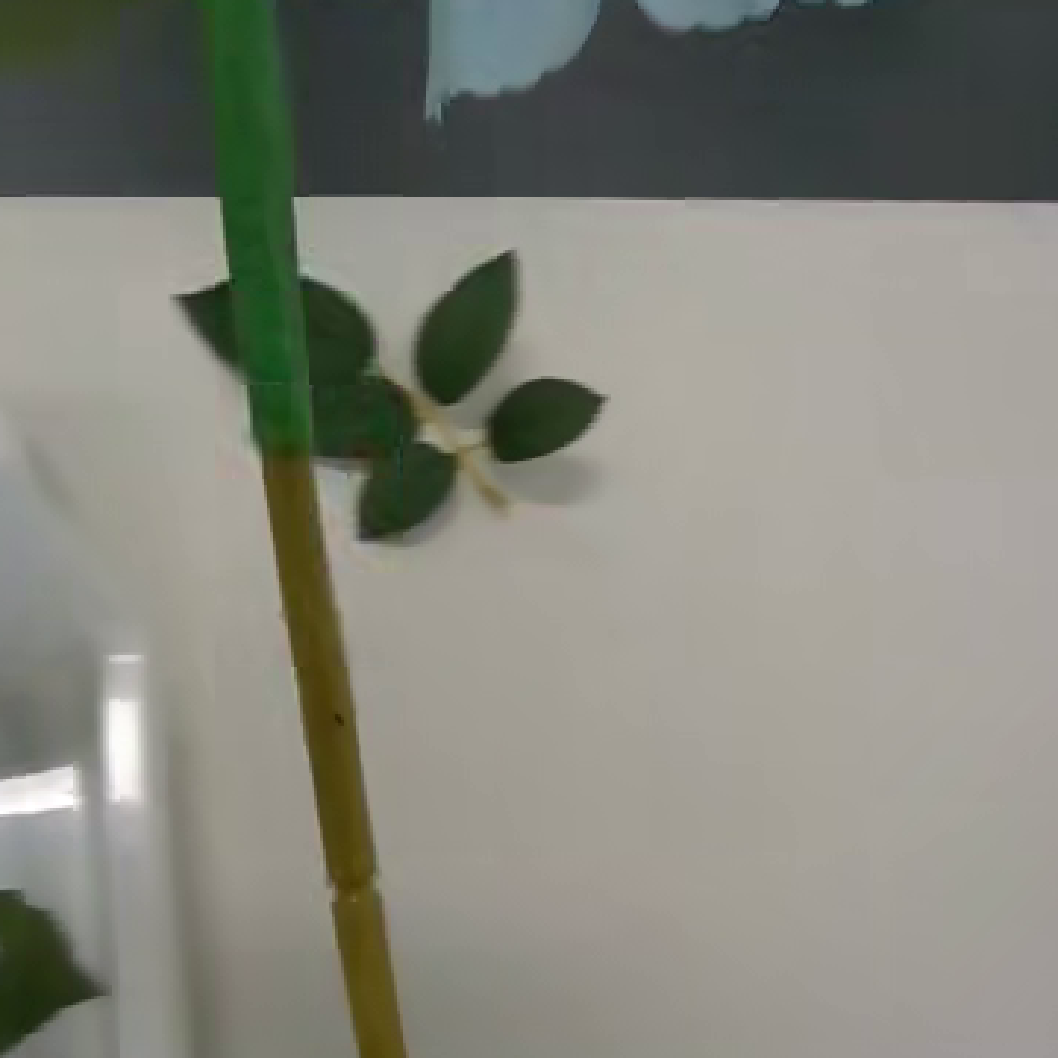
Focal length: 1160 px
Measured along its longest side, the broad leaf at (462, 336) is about 1.9 in.
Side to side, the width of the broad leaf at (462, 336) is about 1.1 in.
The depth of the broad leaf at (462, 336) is 16.3 in.
